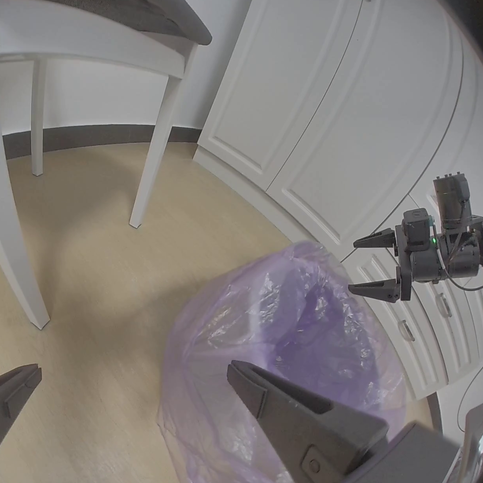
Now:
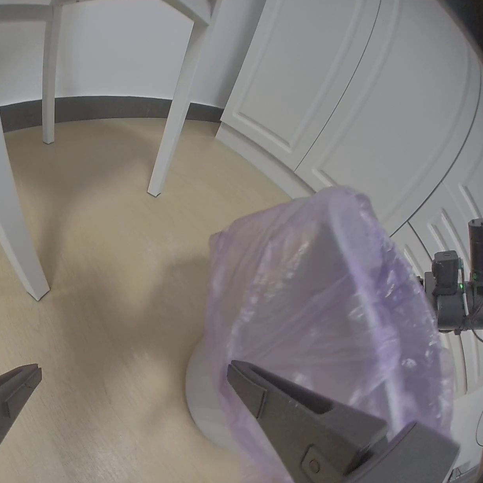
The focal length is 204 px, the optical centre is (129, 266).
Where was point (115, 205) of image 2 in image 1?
[101, 239]
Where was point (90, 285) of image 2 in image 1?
[83, 314]
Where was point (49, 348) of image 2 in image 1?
[53, 368]
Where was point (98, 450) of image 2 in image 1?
[98, 448]
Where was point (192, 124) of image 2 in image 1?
[171, 147]
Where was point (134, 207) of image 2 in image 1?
[118, 239]
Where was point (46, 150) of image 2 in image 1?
[36, 183]
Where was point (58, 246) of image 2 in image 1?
[54, 280]
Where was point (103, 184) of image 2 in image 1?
[90, 218]
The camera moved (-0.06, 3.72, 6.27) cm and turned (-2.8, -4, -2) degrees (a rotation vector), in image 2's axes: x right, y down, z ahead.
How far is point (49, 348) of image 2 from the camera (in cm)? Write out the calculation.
Same point in image 1: (53, 368)
Lens distortion: too large to triangulate
Depth by eye ≈ 24.3 cm
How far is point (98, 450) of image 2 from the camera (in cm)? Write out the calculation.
Same point in image 1: (98, 448)
Lens distortion: too large to triangulate
Depth by eye ≈ 18.5 cm
